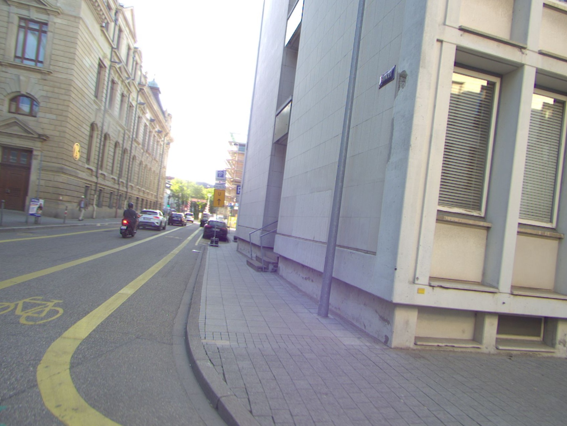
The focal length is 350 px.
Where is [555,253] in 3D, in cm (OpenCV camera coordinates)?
(406, 59, 546)

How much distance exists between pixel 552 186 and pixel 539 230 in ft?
2.26

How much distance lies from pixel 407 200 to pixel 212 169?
48.3 feet

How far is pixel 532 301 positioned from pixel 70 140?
26605 mm

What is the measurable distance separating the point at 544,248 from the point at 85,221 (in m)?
25.3

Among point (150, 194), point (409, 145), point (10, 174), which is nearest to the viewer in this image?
point (409, 145)

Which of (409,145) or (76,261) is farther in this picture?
(76,261)

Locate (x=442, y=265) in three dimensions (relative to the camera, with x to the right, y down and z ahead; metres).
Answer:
(2.16, 0.70, 4.90)

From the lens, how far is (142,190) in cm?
4959

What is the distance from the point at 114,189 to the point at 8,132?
13.9 metres

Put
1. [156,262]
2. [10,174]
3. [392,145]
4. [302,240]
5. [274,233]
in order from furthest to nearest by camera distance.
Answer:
[10,174] → [274,233] → [156,262] → [302,240] → [392,145]

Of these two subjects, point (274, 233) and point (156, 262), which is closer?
point (156, 262)

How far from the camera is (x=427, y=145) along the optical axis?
4588 mm

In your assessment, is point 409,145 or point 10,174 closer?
point 409,145

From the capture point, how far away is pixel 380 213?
16.5 feet

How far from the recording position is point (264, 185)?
40.7 ft

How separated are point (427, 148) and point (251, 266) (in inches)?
290

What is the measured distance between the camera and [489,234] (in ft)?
16.9

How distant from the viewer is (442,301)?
461cm

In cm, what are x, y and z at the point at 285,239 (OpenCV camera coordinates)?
(5, 66, 910)

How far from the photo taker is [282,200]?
9.91 meters

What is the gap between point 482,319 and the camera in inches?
199

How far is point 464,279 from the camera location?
499cm
